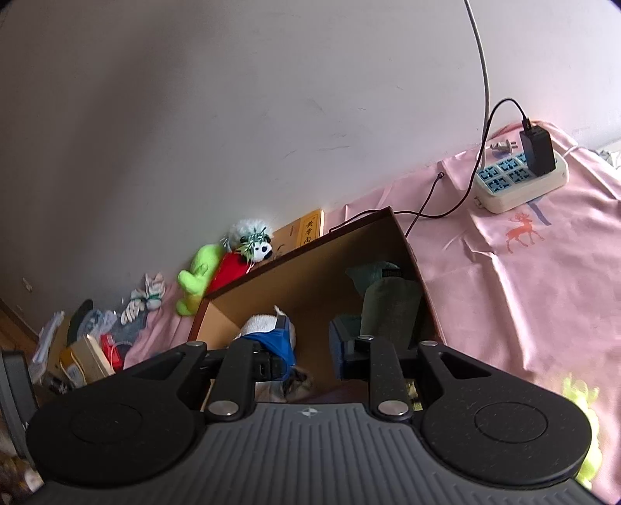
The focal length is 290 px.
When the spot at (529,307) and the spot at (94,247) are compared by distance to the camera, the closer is the spot at (529,307).
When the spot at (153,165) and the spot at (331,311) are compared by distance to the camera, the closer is the spot at (331,311).
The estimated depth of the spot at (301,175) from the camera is 0.605 metres.
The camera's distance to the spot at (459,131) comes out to 0.509 metres.
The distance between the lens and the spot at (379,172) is 0.587 metres.
